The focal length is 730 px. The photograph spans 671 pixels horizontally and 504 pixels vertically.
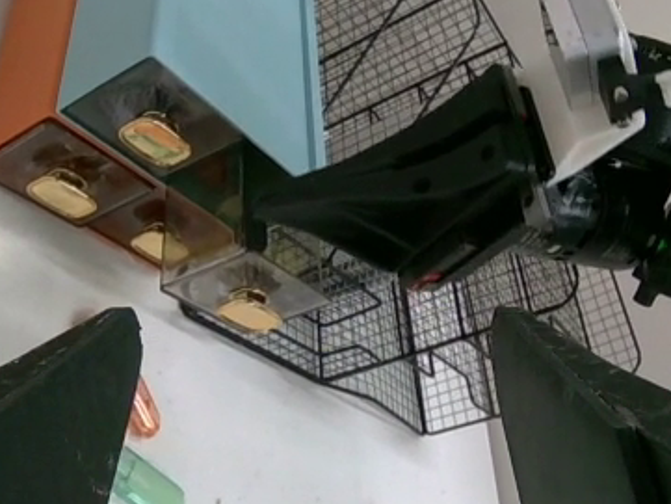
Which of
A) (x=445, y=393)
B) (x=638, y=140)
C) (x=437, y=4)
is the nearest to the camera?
(x=638, y=140)

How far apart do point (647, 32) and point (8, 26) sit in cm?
67.3

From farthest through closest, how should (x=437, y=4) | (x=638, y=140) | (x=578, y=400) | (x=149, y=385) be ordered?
(x=437, y=4) → (x=149, y=385) → (x=638, y=140) → (x=578, y=400)

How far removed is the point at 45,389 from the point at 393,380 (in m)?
0.723

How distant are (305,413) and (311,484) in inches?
2.40

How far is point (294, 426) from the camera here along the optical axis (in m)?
0.619

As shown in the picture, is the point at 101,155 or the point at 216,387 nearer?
the point at 101,155

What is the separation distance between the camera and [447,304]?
1007mm

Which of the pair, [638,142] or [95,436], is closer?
[95,436]

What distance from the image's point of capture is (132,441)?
0.458 meters

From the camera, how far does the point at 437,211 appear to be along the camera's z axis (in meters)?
0.328

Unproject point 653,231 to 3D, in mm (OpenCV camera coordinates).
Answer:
(158, -10, 360)

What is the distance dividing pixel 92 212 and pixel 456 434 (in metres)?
0.608

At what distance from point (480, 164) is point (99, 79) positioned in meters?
0.201

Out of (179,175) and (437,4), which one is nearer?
(179,175)

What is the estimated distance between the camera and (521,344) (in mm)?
124

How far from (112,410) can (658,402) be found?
0.094 metres

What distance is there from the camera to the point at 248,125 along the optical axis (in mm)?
414

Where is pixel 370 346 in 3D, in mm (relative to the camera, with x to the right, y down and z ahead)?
(38, 103, 790)

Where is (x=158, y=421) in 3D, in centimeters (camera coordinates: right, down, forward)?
(-11.4, 10.9, 47.1)

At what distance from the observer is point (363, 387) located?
744 mm

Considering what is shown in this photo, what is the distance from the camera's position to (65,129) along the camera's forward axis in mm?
392

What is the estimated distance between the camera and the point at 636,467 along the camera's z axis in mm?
78
